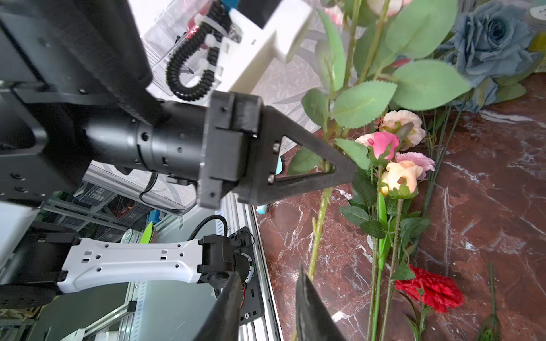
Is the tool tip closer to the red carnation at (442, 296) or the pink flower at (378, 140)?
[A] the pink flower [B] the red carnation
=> B
